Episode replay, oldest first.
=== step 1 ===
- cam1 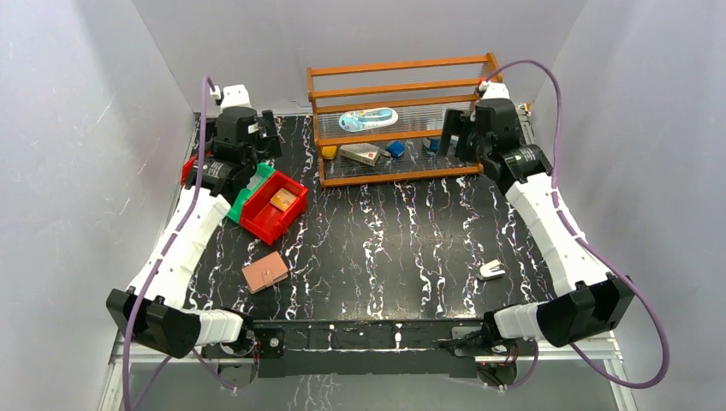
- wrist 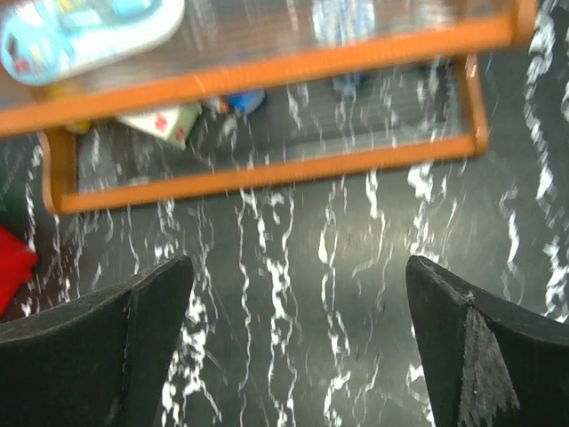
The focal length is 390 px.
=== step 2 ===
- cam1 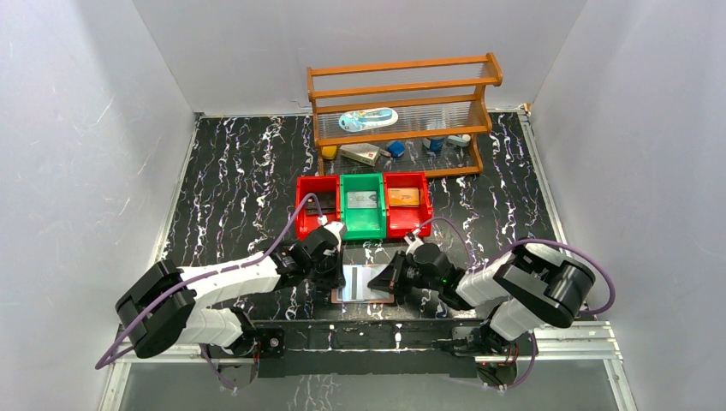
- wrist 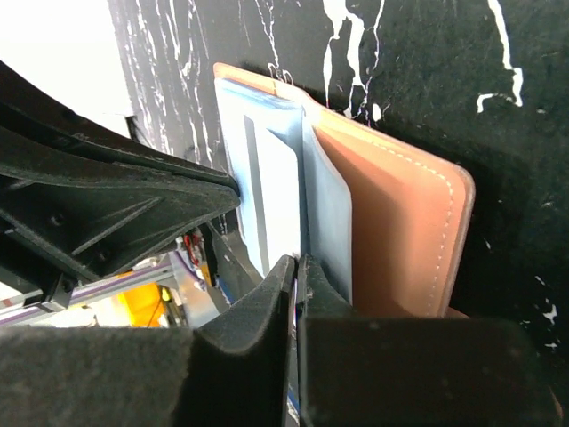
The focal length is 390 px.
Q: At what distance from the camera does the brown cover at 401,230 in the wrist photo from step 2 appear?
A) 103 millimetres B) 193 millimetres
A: A)
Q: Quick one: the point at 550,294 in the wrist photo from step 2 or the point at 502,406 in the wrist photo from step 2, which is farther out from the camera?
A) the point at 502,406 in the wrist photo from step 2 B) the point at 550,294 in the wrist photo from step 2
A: B)
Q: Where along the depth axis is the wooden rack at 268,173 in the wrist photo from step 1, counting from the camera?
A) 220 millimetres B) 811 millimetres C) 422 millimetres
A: C)
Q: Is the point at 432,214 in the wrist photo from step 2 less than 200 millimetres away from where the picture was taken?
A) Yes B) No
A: A)
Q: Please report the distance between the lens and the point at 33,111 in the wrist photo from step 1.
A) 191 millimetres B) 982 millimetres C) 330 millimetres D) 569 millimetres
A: C)
